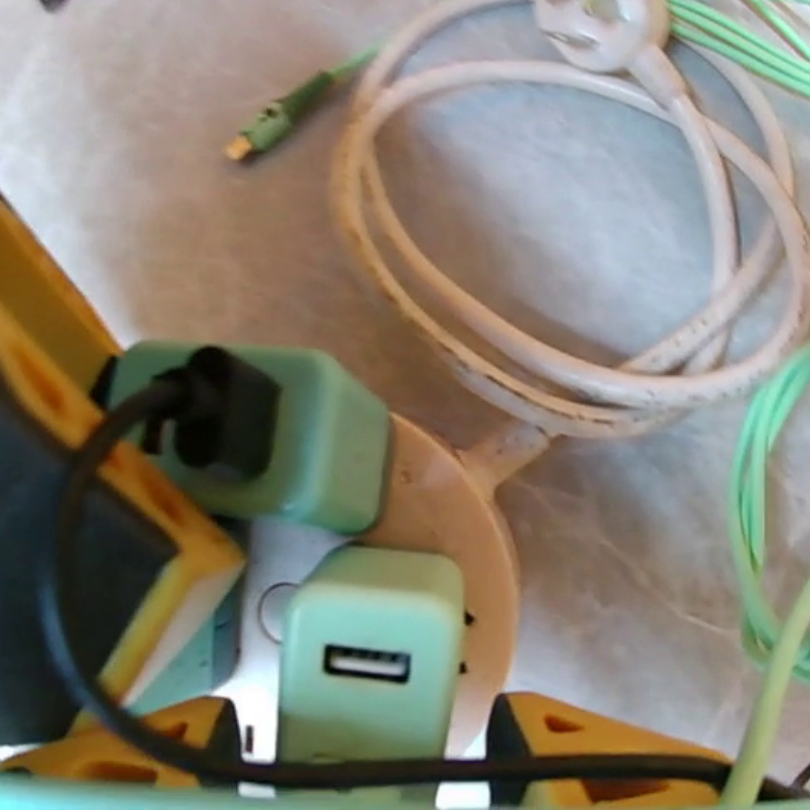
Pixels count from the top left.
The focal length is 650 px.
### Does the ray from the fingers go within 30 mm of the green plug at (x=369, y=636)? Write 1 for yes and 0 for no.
1

